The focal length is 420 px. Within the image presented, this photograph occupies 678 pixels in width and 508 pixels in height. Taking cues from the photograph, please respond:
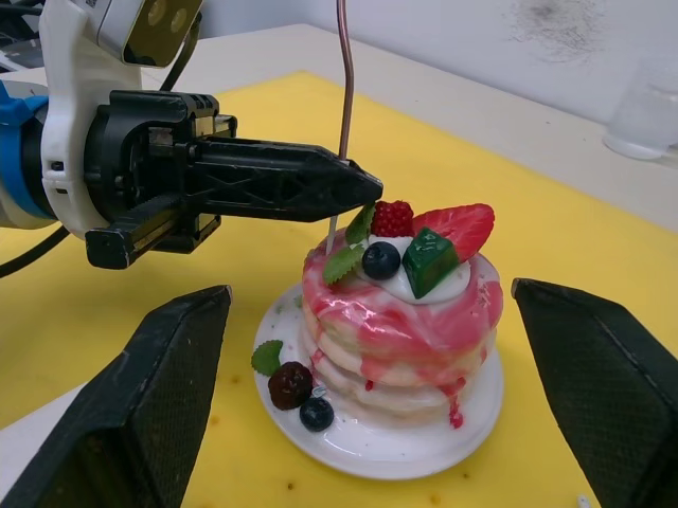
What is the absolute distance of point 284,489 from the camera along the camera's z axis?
0.548 feet

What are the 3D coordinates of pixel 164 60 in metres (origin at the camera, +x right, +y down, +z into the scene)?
(-0.070, -0.076, 0.162)

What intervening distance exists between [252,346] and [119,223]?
11.0 centimetres

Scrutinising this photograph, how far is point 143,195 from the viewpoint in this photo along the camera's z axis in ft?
0.507

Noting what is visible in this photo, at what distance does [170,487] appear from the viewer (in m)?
0.067

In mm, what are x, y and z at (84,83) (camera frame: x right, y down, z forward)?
(-90, -59, 142)

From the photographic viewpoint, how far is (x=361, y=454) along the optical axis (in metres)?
0.168

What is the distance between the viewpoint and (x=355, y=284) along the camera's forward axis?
159 mm

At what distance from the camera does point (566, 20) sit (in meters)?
0.521

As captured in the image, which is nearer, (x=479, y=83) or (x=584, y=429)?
(x=584, y=429)

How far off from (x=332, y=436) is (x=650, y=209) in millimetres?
382

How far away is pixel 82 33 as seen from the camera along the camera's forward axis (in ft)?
0.445

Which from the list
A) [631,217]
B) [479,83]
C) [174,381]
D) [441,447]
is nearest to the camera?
[174,381]

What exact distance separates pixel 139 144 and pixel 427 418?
156 millimetres

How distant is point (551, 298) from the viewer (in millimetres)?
87

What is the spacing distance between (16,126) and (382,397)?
0.562 feet

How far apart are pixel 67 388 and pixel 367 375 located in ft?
0.470

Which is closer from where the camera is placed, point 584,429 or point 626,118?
point 584,429

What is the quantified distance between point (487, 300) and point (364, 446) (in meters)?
0.078

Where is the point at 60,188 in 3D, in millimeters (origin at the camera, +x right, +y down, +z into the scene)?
(-99, -22, 143)

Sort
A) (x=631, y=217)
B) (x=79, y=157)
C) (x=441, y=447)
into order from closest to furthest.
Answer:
(x=79, y=157) < (x=441, y=447) < (x=631, y=217)

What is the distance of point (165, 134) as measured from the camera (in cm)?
14.8
